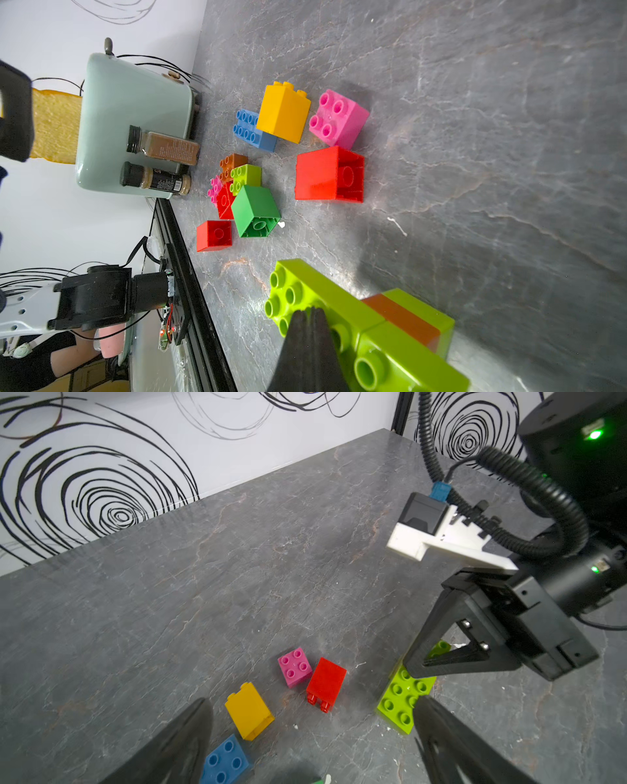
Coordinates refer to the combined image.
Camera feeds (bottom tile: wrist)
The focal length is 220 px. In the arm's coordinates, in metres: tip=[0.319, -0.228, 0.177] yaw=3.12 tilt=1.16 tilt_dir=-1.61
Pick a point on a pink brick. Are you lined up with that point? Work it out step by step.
Pink brick: at (294, 667)
Going straight down, the gripper lands at: (308, 754)
Error right in the picture: about -0.017 m
Error up in the picture: about 0.078 m
Picture right, in the arm's axes = (cos(yaw), sin(yaw)) = (cos(3.12), sin(3.12)) = (-1.000, 0.022)
Picture up, in the arm's axes = (-sin(yaw), cos(yaw)) = (-0.022, -1.000)
Move = error right * picture right + error up * picture up = -0.017 * (-1.000, 0.022) + 0.078 * (-0.022, -1.000) = (0.015, -0.078) m
Target = tip + move = (0.319, -0.228) + (0.015, -0.078) = (0.334, -0.306) m
Length of the move = sqrt(0.015^2 + (-0.078)^2) = 0.079 m
Lined up (within 0.02 m)? 0.079 >= 0.02, so no
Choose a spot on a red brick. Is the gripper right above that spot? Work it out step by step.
Red brick: at (327, 684)
Going straight down, the gripper lands at: (308, 754)
Error right in the picture: about 0.020 m
Error up in the picture: about 0.055 m
Picture right, in the arm's axes = (cos(yaw), sin(yaw)) = (cos(3.12), sin(3.12)) = (-1.000, 0.022)
Picture up, in the arm's axes = (-sin(yaw), cos(yaw)) = (-0.022, -1.000)
Move = error right * picture right + error up * picture up = 0.020 * (-1.000, 0.022) + 0.055 * (-0.022, -1.000) = (-0.021, -0.055) m
Target = tip + move = (0.319, -0.228) + (-0.021, -0.055) = (0.298, -0.283) m
Length of the move = sqrt((-0.021)^2 + (-0.055)^2) = 0.059 m
Lined up (within 0.02 m)? 0.059 >= 0.02, so no
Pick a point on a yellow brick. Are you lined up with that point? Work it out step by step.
Yellow brick: at (249, 711)
Going straight down, the gripper lands at: (308, 754)
Error right in the picture: about -0.060 m
Error up in the picture: about 0.032 m
Picture right, in the arm's axes = (cos(yaw), sin(yaw)) = (cos(3.12), sin(3.12)) = (-1.000, 0.022)
Picture up, in the arm's axes = (-sin(yaw), cos(yaw)) = (-0.022, -1.000)
Move = error right * picture right + error up * picture up = -0.060 * (-1.000, 0.022) + 0.032 * (-0.022, -1.000) = (0.059, -0.033) m
Target = tip + move = (0.319, -0.228) + (0.059, -0.033) = (0.378, -0.261) m
Length of the move = sqrt(0.059^2 + (-0.033)^2) = 0.068 m
Lined up (within 0.02 m)? 0.068 >= 0.02, so no
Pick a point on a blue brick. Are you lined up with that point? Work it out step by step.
Blue brick: at (225, 762)
Going straight down, the gripper lands at: (308, 754)
Error right in the picture: about -0.078 m
Error up in the picture: about -0.007 m
Picture right, in the arm's axes = (cos(yaw), sin(yaw)) = (cos(3.12), sin(3.12)) = (-1.000, 0.022)
Picture up, in the arm's axes = (-sin(yaw), cos(yaw)) = (-0.022, -1.000)
Move = error right * picture right + error up * picture up = -0.078 * (-1.000, 0.022) + (-0.007) * (-0.022, -1.000) = (0.078, 0.005) m
Target = tip + move = (0.319, -0.228) + (0.078, 0.005) = (0.397, -0.223) m
Length of the move = sqrt(0.078^2 + 0.005^2) = 0.078 m
Lined up (within 0.02 m)? 0.078 >= 0.02, so no
